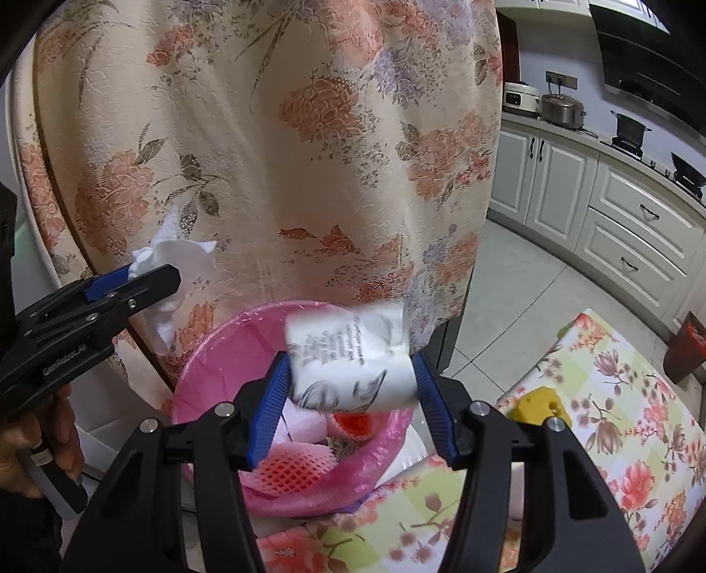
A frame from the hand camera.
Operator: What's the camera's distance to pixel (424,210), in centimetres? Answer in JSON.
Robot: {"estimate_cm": 38.7}
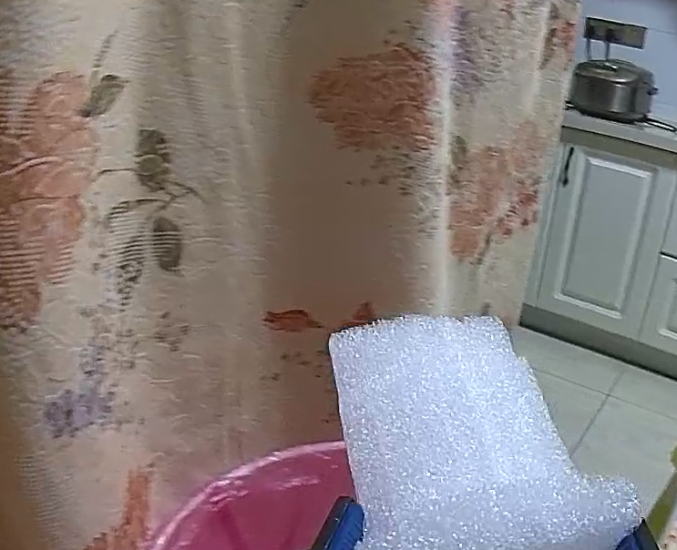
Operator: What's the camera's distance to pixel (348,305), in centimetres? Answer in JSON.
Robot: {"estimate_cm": 37.0}
